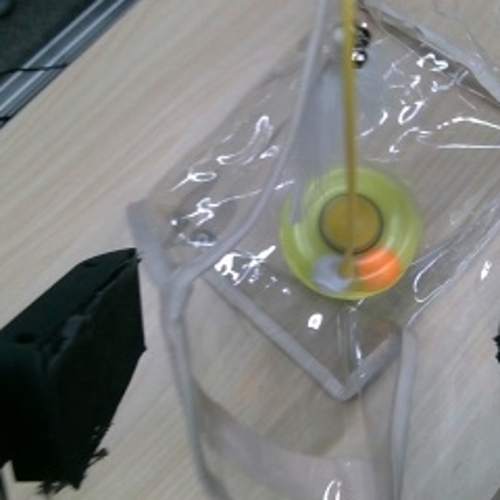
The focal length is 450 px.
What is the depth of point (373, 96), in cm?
34.5
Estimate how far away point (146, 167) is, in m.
0.352
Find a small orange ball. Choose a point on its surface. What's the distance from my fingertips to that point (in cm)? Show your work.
Where the fingertips would meet: pixel (319, 280), depth ≈ 11.4 cm
Small orange ball: pixel (378, 265), depth ≈ 27.1 cm
Ahead = object depth - fingertip depth = 27.1 - 11.4 = 15.7 cm
Right of the fingertips ≈ 4.8 cm
Down from the fingertips ≈ 0.2 cm
Straight-line distance = √(ahead² + right² + down²) = √(15.7² + 4.8² + 0.2²) = 16.4 cm
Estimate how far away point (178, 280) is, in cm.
15.8
